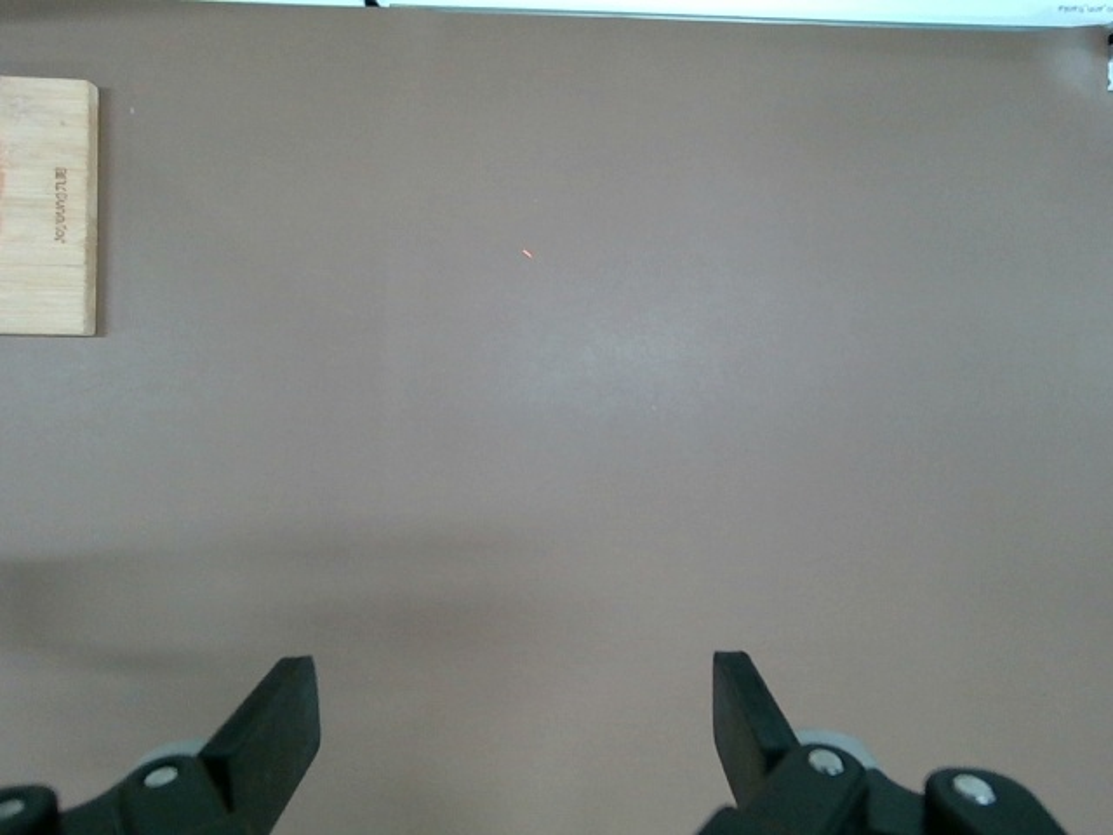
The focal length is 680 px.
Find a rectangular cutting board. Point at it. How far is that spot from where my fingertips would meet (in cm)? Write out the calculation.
Where the fingertips would meet: at (516, 665), depth ≈ 16.4 cm
Rectangular cutting board: at (47, 113), depth ≈ 62.5 cm
Forward = object depth - fingertip depth = 62.5 - 16.4 = 46.1 cm
Right of the fingertips ≈ -47.0 cm
Down from the fingertips ≈ -34.7 cm
Distance = sqrt(forward^2 + right^2 + down^2) = sqrt(46.1^2 + (-47.0)^2 + (-34.7)^2) = 74.4 cm
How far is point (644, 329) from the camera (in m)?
0.665
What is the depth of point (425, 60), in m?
0.655
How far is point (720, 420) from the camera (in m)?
0.669
